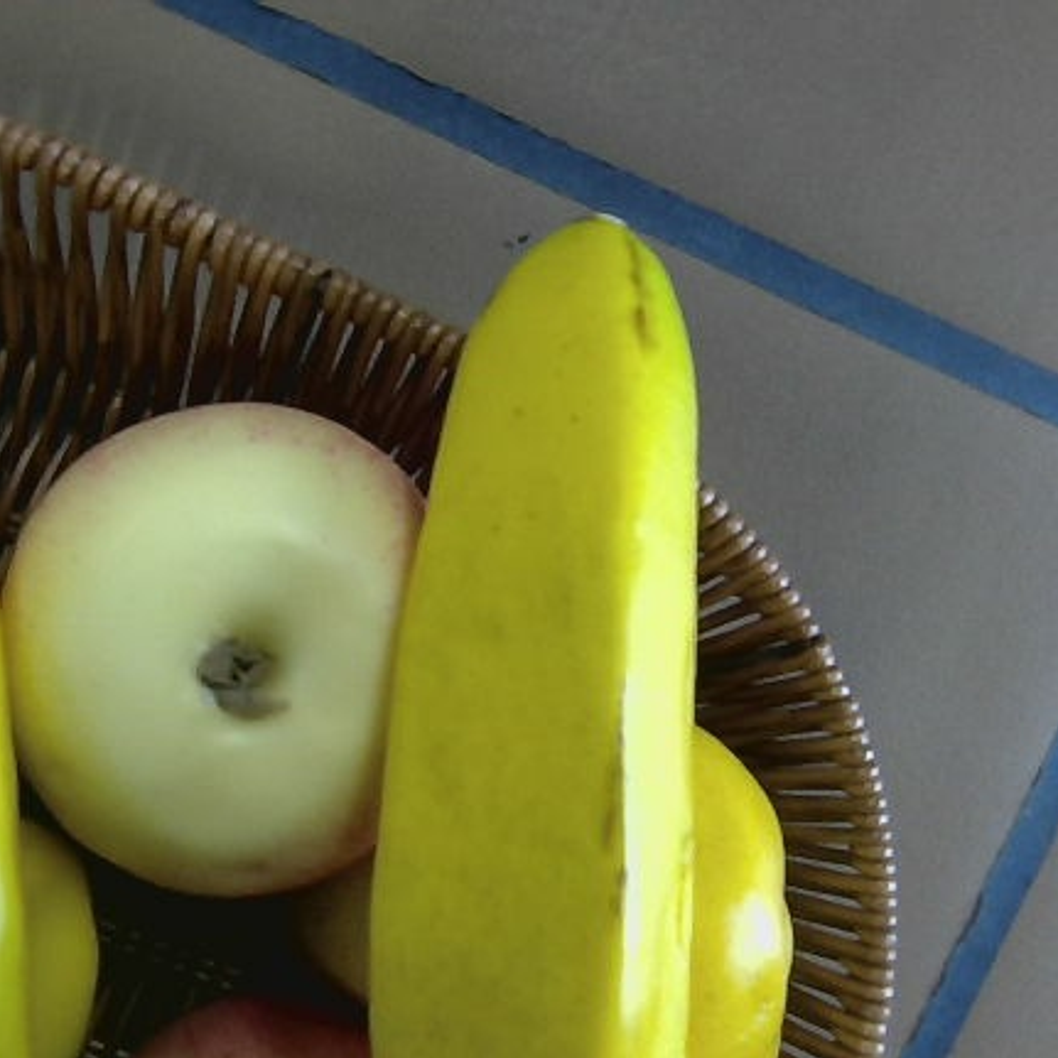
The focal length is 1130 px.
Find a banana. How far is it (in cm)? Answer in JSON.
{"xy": [529, 926], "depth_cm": 13.6}
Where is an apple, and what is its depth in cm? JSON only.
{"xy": [207, 578], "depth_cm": 16.0}
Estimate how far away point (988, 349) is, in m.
0.24
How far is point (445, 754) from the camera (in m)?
0.15
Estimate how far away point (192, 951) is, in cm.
22.9
